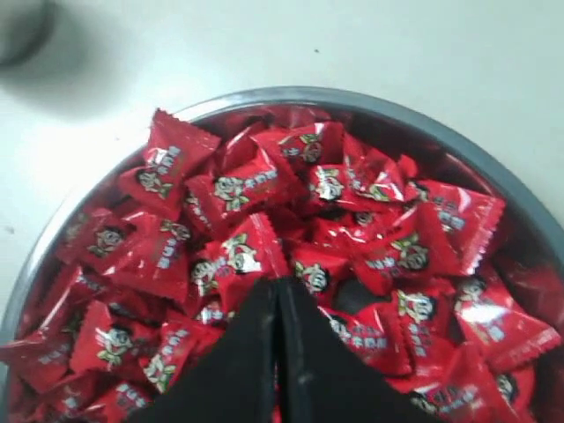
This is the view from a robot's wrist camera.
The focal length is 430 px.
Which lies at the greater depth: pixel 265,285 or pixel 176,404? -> pixel 265,285
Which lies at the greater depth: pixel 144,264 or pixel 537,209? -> pixel 144,264
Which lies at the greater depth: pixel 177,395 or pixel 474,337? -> pixel 474,337
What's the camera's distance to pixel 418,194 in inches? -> 6.6in
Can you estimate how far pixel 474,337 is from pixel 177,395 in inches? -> 5.3in
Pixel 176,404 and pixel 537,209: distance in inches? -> 5.6in
